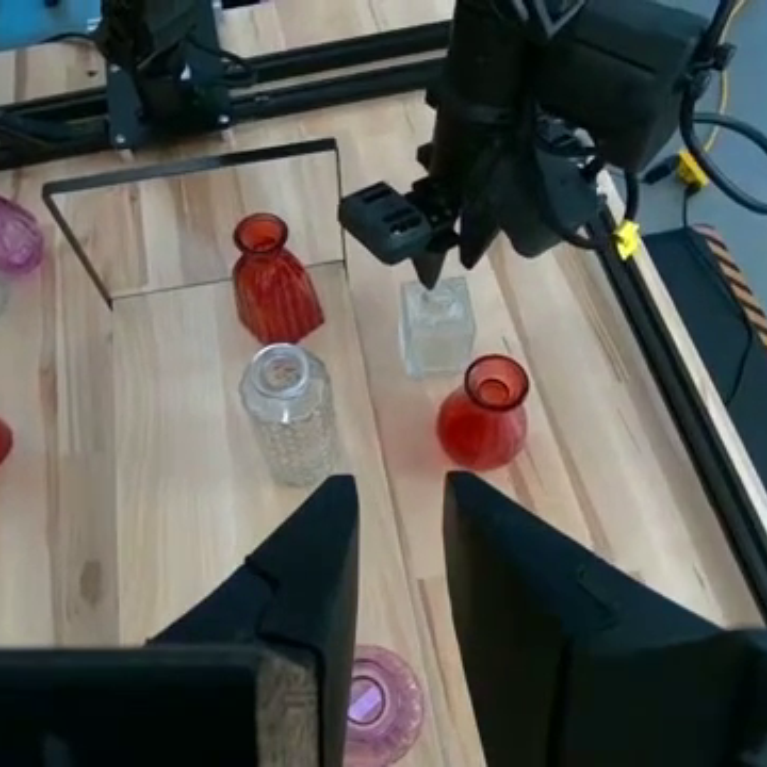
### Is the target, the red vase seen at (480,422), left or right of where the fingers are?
Right.

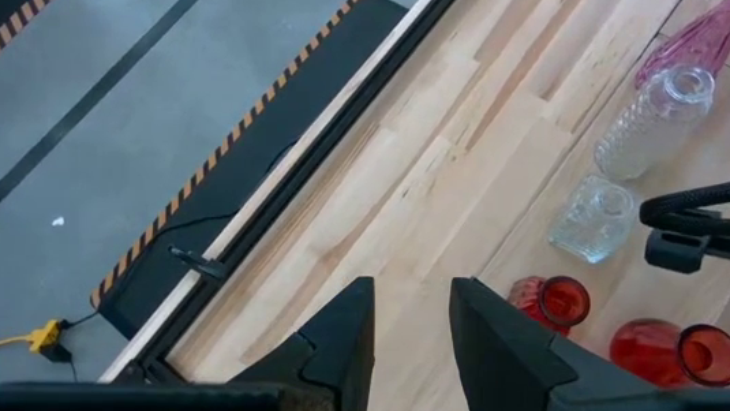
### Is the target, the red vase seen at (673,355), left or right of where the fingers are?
Right.

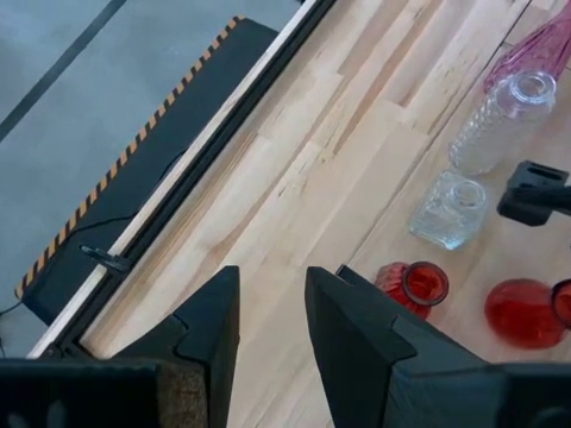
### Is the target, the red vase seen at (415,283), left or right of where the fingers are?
Right.

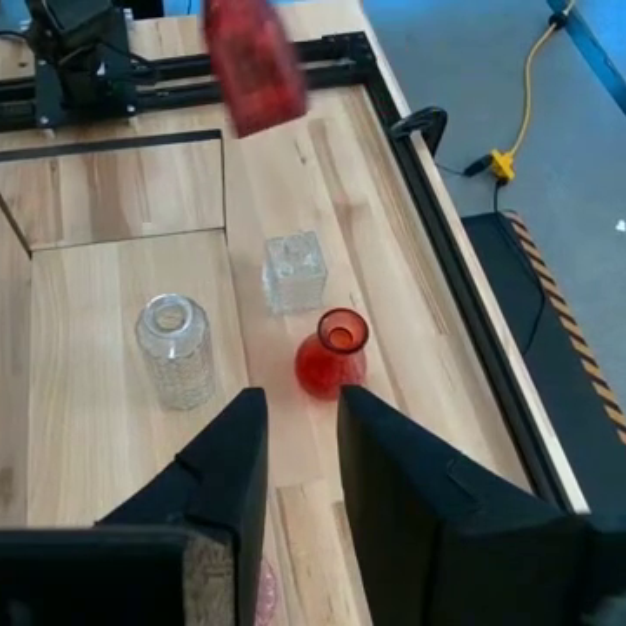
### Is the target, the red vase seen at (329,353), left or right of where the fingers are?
Right.

